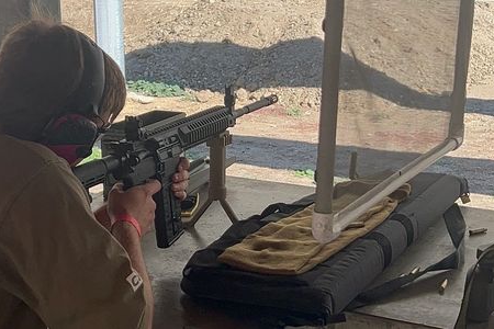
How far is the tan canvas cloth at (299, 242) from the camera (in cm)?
152.6
